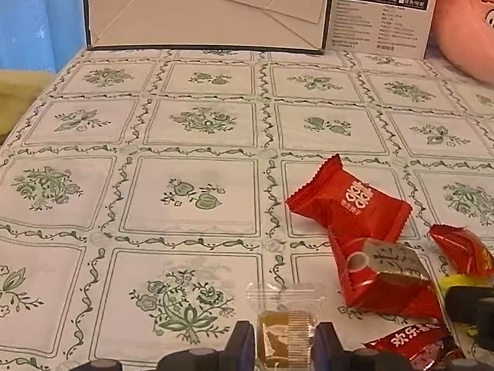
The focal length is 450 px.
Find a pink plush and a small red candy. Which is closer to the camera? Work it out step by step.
Pink plush: at (473, 17), depth ≈ 48.9 cm
Small red candy: at (340, 202), depth ≈ 26.1 cm
Depths: 26.1 < 48.9
Answer: small red candy
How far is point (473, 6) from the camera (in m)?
0.492
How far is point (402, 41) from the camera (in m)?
0.516
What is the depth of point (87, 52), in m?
0.455
